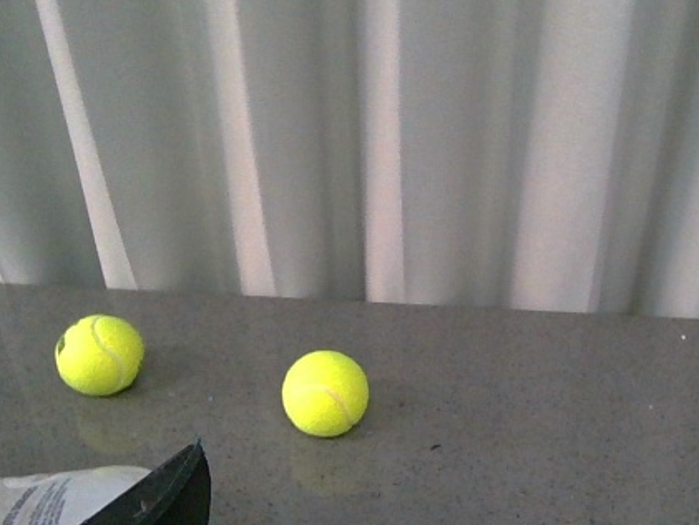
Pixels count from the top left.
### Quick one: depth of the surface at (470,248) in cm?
70.2

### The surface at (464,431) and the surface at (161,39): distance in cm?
46.3

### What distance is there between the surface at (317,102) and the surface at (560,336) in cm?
33.7

